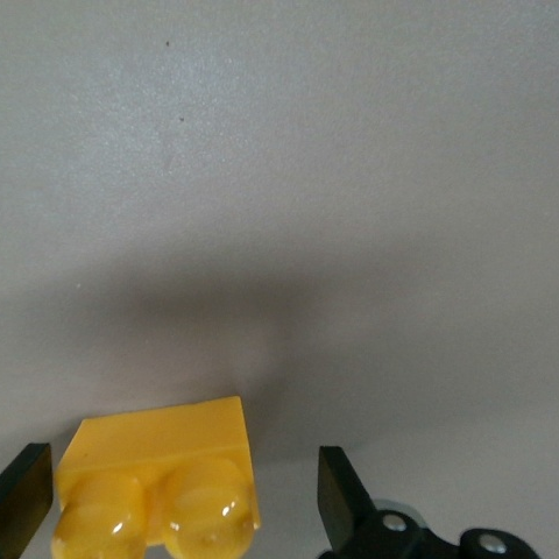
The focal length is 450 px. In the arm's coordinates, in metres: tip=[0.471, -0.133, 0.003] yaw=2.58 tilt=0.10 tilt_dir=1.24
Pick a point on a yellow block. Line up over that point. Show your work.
Yellow block: at (156, 482)
Spot straight below the gripper: (187, 455)
Offset right in the picture: about -0.008 m
Offset up in the picture: about 0.005 m (measured in the arm's xy plane; from this camera angle, the point appears below the landing spot)
Picture right, in the arm's axes = (cos(yaw), sin(yaw)) = (cos(2.58), sin(2.58)) = (-0.846, 0.533)
Picture up, in the arm's axes = (-sin(yaw), cos(yaw)) = (-0.533, -0.846)
Move = offset right * picture right + offset up * picture up = -0.008 * (-0.846, 0.533) + 0.005 * (-0.533, -0.846) = (0.004, -0.008) m
Target = tip + move = (0.471, -0.133) + (0.004, -0.008) = (0.475, -0.141) m
Length of the move = sqrt(0.004^2 + (-0.008)^2) = 0.009 m
Already lined up (within 0.02 m)? 0.009 < 0.02, so yes
